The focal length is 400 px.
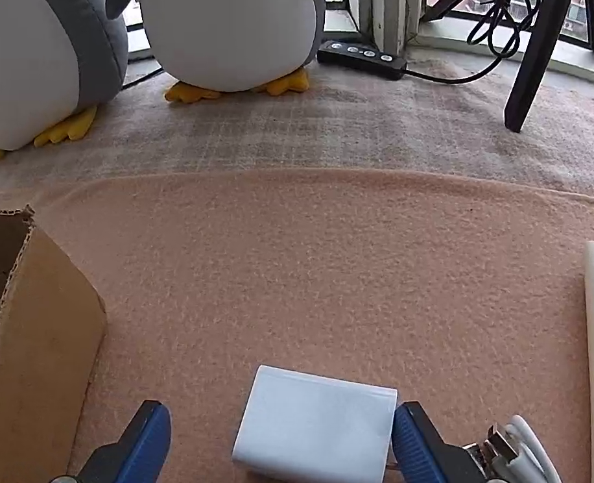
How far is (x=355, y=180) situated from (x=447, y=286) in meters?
0.07

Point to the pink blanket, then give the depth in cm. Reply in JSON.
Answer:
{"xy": [310, 268], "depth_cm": 17.3}

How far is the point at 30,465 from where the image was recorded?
9.5 centimetres

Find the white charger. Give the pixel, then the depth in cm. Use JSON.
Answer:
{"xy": [315, 440], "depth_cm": 10.8}

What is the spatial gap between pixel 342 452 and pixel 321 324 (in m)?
0.06

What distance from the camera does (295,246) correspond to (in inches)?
7.17

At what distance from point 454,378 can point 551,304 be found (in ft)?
0.20

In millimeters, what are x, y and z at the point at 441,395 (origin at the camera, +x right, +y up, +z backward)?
(54, -55, -134)

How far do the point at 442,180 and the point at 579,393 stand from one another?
4.86 inches

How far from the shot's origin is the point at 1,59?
0.21 m

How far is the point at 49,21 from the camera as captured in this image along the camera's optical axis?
214mm

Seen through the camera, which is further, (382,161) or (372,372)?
(382,161)

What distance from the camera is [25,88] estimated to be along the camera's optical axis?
0.24 metres

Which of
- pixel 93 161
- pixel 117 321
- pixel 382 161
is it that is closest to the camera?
pixel 117 321

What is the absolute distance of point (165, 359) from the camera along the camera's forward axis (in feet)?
0.50

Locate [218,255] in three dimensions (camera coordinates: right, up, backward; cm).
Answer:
(-3.6, -0.6, -18.2)

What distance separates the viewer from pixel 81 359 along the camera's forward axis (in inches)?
5.41

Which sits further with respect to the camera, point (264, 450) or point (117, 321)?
point (117, 321)

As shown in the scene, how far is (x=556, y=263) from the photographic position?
0.17 metres
